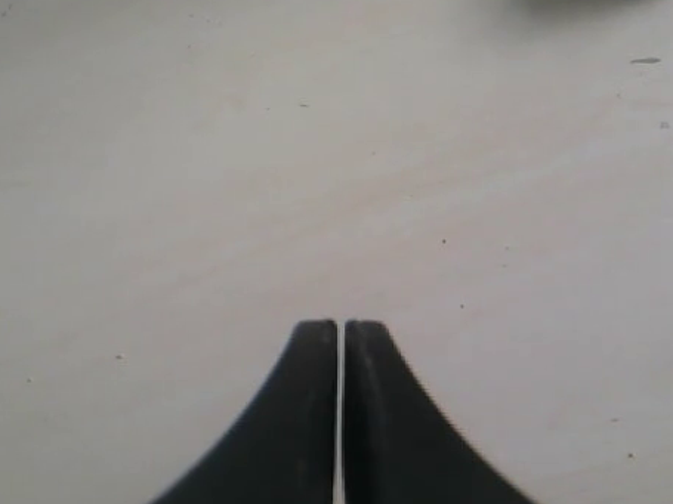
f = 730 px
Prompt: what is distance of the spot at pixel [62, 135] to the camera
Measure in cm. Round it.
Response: 34 cm.

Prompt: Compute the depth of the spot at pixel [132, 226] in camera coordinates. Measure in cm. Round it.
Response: 34 cm.

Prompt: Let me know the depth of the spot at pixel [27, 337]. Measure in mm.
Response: 337 mm.

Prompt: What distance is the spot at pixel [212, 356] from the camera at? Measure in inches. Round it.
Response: 13 in.

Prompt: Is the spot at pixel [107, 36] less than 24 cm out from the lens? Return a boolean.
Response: False

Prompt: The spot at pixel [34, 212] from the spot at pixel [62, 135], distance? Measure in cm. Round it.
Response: 4 cm.

